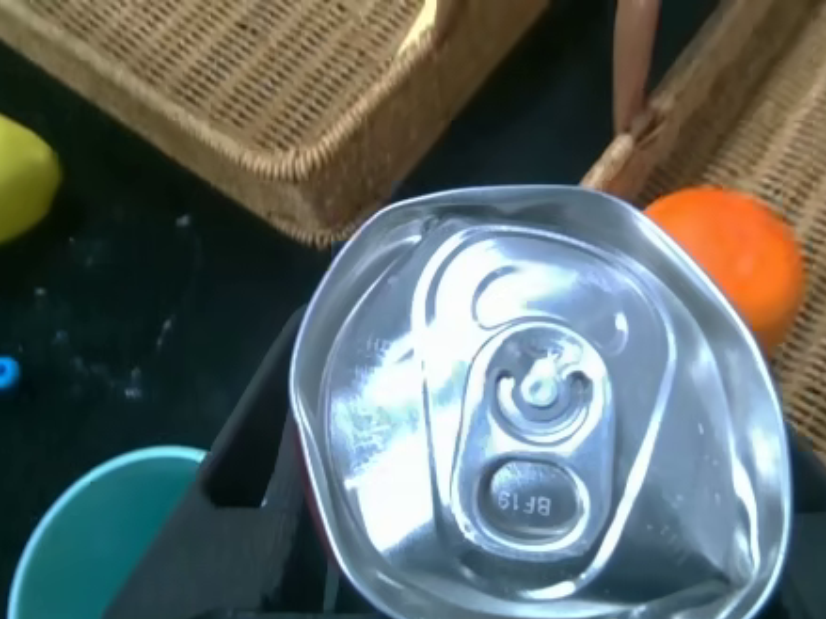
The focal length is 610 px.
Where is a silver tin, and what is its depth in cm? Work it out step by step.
Location: (537, 411)
Edges: (303, 443), (782, 413)
Span in the image = √((782 - 303)² + (443 - 413)²) = 480 px
Physical span ≈ 6.5 cm
Distance = focal length · physical span / span in the image = 610 · 6.5 / 480 = 8.3 cm
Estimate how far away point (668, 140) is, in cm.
27.2
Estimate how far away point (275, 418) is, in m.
0.098
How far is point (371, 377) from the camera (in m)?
0.086
